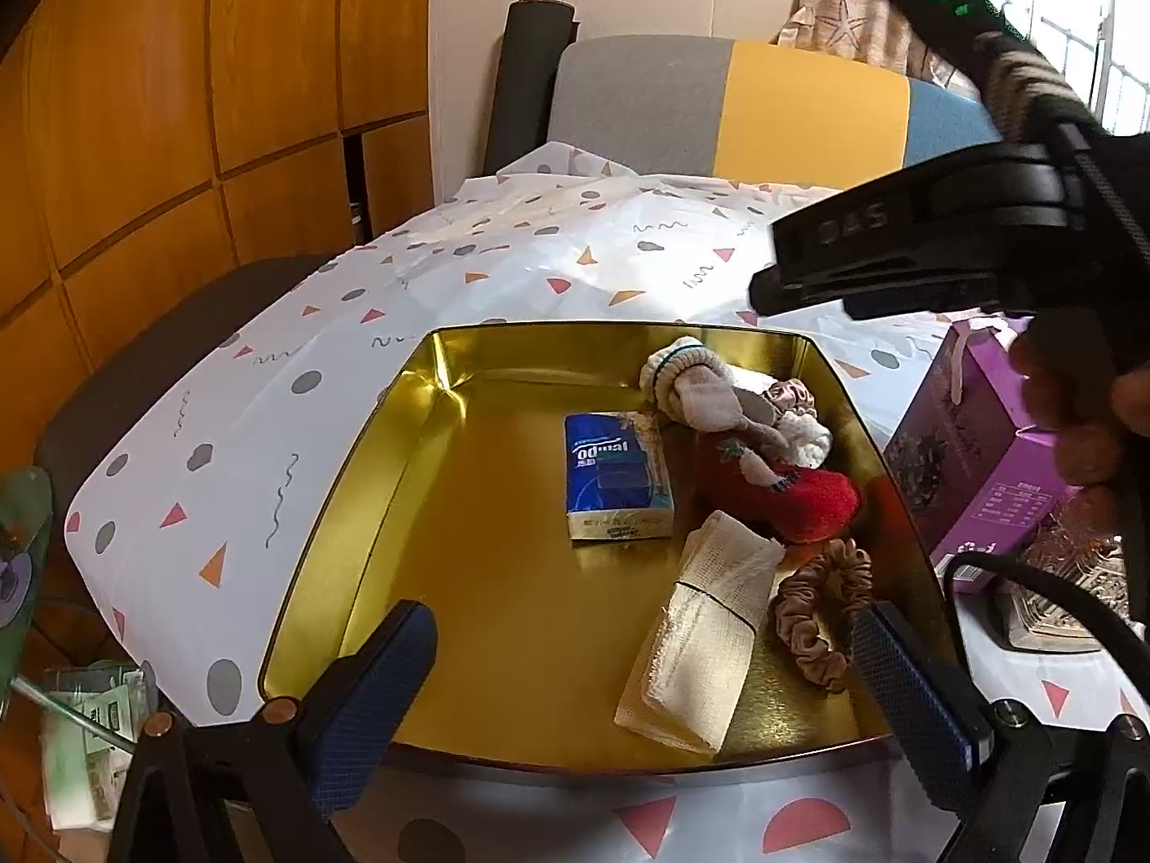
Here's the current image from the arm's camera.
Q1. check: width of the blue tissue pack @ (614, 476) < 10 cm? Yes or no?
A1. yes

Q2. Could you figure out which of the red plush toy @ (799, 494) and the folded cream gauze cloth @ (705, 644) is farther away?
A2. the red plush toy

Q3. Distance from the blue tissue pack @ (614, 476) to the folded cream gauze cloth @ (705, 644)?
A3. around 10 cm

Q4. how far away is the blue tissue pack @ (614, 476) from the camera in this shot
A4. around 26 cm

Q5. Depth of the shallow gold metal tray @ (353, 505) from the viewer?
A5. around 23 cm

